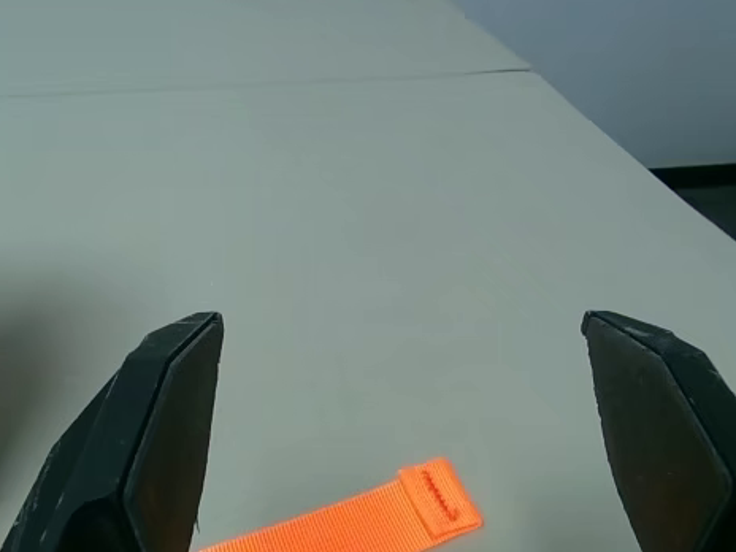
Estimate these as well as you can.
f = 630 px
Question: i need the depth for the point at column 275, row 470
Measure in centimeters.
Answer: around 20.5 cm

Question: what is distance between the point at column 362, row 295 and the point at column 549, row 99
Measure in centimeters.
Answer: around 29.1 cm

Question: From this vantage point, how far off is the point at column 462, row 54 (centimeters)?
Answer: around 56.5 cm

